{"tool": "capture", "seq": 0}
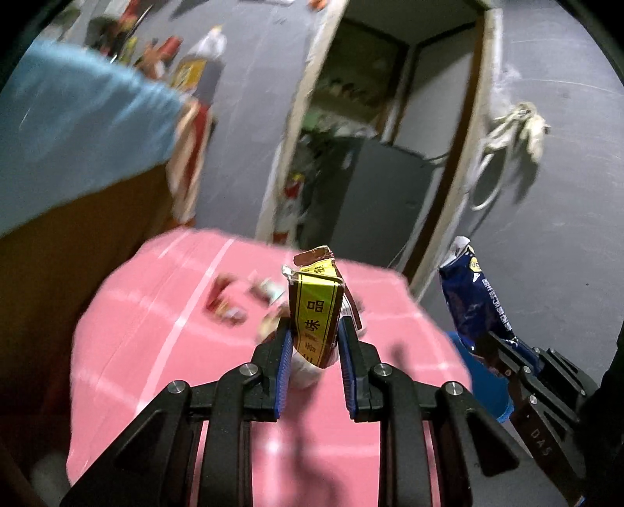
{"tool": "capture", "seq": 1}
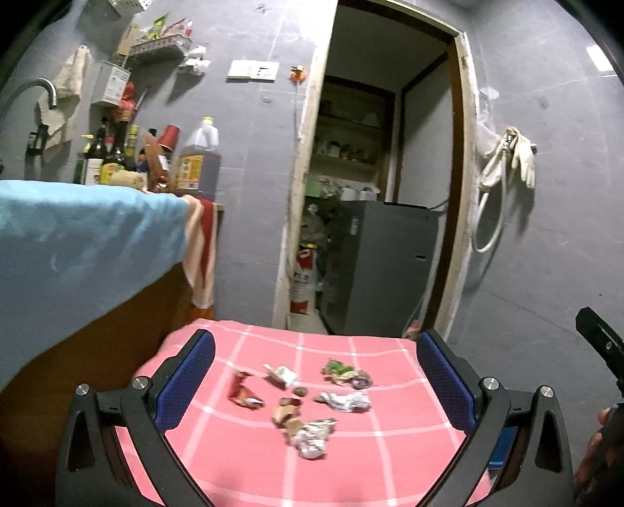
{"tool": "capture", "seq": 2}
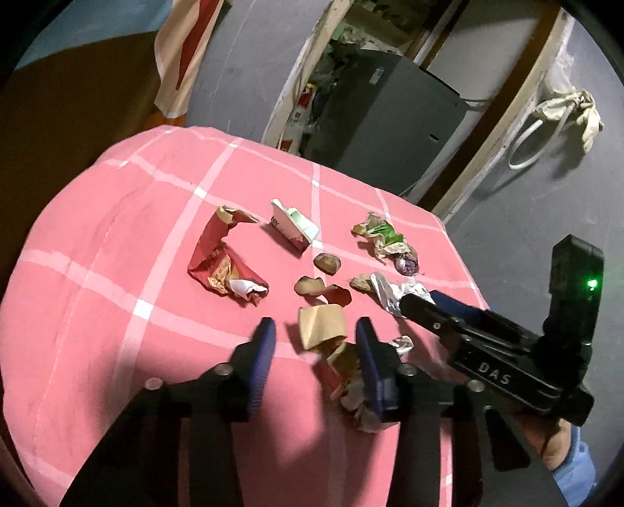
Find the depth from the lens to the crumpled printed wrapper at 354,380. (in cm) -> 11 cm
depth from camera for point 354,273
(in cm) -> 20 cm
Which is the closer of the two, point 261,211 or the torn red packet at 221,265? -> The torn red packet at 221,265
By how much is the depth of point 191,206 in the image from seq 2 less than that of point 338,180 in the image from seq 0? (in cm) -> 109 cm
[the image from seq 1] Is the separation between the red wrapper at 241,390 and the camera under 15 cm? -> No
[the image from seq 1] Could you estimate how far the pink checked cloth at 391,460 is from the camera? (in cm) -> 19 cm
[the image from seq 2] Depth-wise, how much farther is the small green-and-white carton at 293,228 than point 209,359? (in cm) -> 7 cm
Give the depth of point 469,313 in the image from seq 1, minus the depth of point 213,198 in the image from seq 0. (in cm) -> 23 cm
